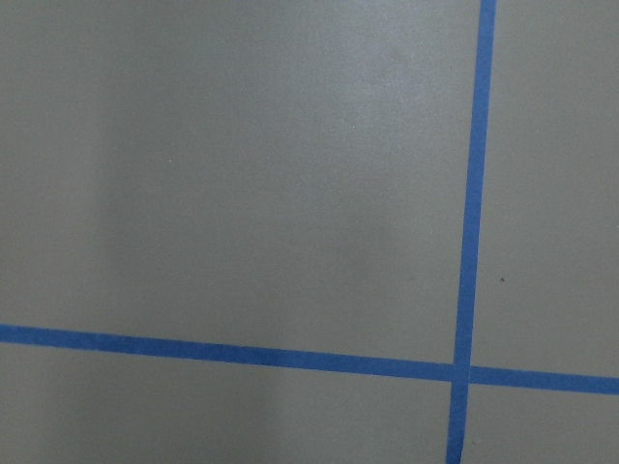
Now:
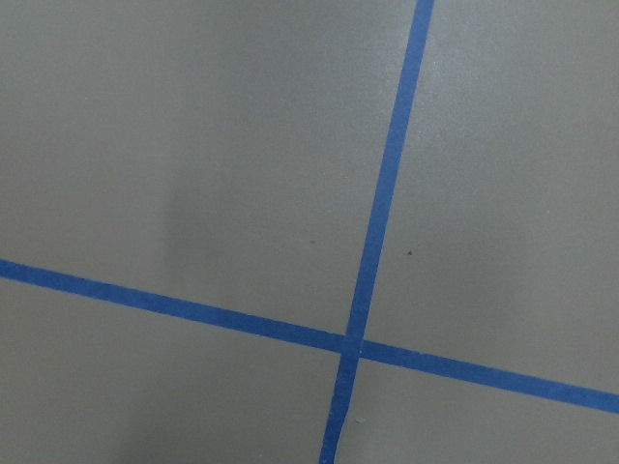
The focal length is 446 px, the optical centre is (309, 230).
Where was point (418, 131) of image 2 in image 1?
[495, 165]
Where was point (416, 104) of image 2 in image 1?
[490, 140]
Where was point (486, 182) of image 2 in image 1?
[561, 206]
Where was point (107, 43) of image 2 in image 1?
[185, 105]
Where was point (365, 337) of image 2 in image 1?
[471, 364]
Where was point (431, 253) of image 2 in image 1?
[521, 277]
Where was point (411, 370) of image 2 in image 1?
[517, 388]
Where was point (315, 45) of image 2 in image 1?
[389, 91]
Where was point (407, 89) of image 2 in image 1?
[480, 126]
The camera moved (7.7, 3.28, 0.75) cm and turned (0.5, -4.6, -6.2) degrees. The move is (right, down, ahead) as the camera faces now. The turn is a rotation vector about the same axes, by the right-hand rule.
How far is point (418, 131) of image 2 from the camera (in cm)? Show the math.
Match in image 1: (495, 165)
Lens distortion: small
With the camera's turn undone = (495, 165) rotated by (-0.5, 4.6, 6.2) degrees = (544, 190)
Disparity in x = 544 − 418 = 126 px
Pixels from centre = 544 − 309 = 235 px
Depth = (focal length × move right − pixels from centre × move ahead) ÷ disparity = (446 × 7.7 − 235 × 0.75) ÷ 126 = (3434.2 − 176.25) ÷ 126 = 3257.95 ÷ 126 = 25.9 cm
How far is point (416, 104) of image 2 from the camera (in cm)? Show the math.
Match in image 1: (490, 140)
Lens distortion: small
With the camera's turn undone = (490, 140) rotated by (-0.5, 4.6, 6.2) degrees = (542, 163)
Disparity in x = 542 − 416 = 126 px
Pixels from centre = 542 − 309 = 233 px
Depth = (focal length × move right − pixels from centre × move ahead) ÷ disparity = (446 × 7.7 − 233 × 0.75) ÷ 126 = (3434.2 − 174.75) ÷ 126 = 3259.45 ÷ 126 = 25.9 cm
